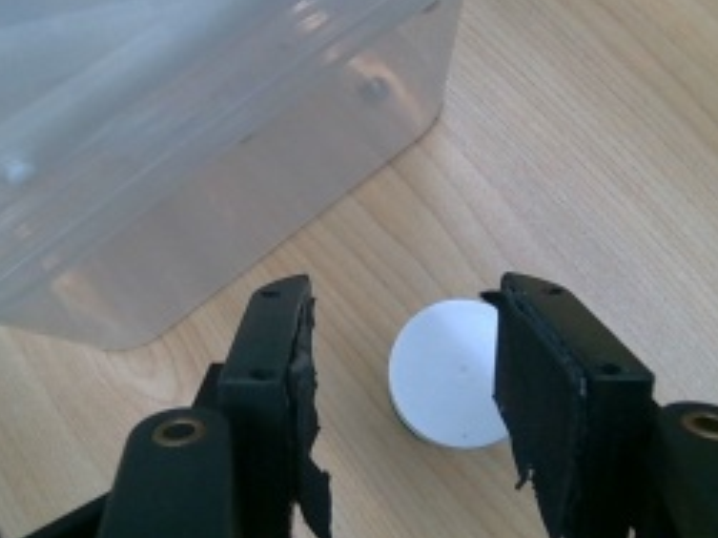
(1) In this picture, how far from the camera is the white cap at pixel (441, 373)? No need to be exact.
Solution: 164 mm
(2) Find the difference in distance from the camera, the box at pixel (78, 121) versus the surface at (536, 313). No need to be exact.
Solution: 26 mm
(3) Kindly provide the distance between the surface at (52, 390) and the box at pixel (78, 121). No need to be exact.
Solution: 139 mm
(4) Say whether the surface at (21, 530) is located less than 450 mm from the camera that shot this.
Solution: yes
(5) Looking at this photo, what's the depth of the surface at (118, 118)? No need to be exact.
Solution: 121 mm
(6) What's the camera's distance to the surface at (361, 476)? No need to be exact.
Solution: 210 mm
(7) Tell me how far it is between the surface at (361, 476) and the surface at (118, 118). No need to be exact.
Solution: 142 mm
